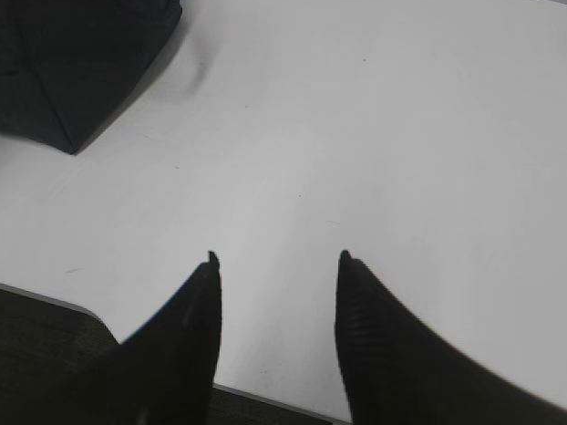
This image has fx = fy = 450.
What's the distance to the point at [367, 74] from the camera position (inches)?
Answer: 19.8 in
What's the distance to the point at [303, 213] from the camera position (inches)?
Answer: 15.6 in
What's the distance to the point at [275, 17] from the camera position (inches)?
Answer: 21.4 in
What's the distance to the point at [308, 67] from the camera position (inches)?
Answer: 19.7 in
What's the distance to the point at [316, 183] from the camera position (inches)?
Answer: 16.3 in
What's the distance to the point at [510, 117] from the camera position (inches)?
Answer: 19.1 in
